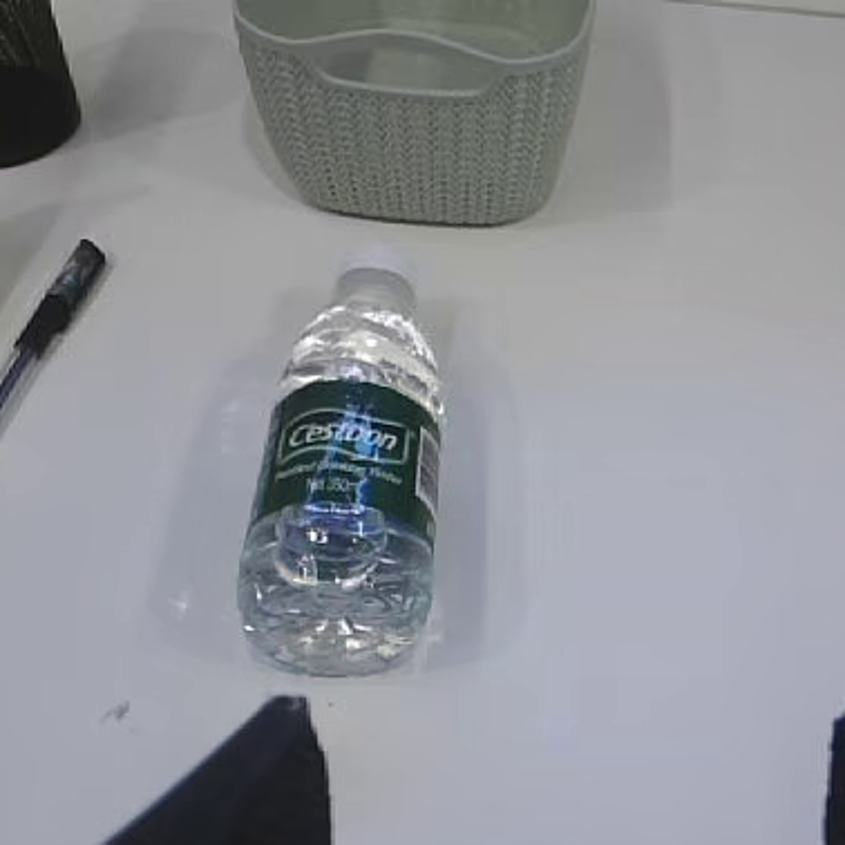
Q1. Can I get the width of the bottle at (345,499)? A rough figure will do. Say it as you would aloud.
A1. Fifty-seven millimetres.

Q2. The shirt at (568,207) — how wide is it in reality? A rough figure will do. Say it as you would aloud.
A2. Shirt not visible.

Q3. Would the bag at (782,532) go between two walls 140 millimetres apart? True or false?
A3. Not in frame.

